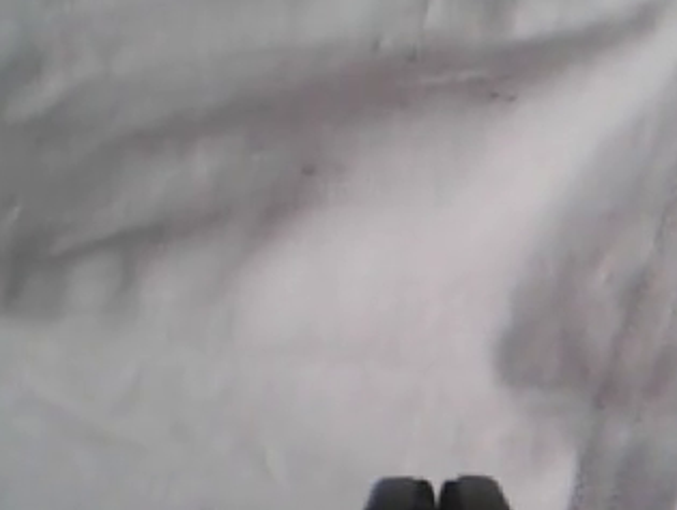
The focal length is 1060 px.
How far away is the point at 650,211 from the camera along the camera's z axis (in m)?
0.206

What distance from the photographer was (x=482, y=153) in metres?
0.207

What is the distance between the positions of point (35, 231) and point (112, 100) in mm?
29

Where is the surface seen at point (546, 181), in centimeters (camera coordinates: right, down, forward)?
(4.1, -1.4, 20.7)

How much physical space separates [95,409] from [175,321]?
0.076 ft

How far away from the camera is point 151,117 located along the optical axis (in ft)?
0.686

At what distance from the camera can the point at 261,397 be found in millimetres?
211

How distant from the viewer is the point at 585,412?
207 mm

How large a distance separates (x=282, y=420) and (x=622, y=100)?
0.303ft

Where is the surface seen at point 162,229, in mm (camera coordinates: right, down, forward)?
(-34, -5, 210)

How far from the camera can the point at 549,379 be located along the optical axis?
208 millimetres

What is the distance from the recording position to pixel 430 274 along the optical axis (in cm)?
20.8

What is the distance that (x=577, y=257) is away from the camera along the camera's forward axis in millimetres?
207

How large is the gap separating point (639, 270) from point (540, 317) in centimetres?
2.2

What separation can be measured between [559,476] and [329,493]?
4.6 cm

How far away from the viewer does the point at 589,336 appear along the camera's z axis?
207mm

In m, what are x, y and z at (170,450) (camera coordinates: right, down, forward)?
(-0.033, 0.039, 0.212)

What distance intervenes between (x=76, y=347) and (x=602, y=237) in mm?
106
